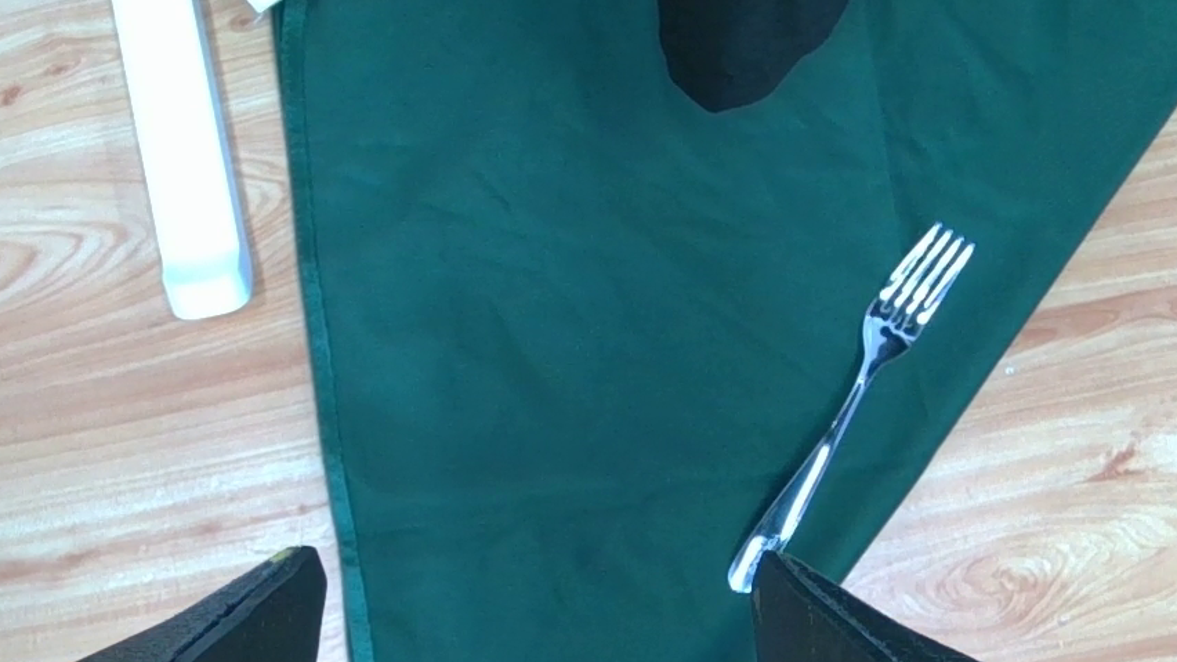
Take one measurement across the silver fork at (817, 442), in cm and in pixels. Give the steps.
Real size ≈ 17.2 cm
Opposite edges: (728, 582), (952, 231)
Size in pixels = √((952 - 728)² + (582 - 231)²) = 416 px
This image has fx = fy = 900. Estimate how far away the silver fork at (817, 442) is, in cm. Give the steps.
Depth = focal length · real size / size in pixels = 900 · 17.2 / 416 = 37.2 cm
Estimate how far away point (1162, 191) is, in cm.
37.4
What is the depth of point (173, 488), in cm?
35.6
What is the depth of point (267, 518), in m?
0.357
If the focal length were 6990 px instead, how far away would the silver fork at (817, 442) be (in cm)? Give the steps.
Depth = focal length · real size / size in pixels = 6990 · 17.2 / 416 = 289.0 cm
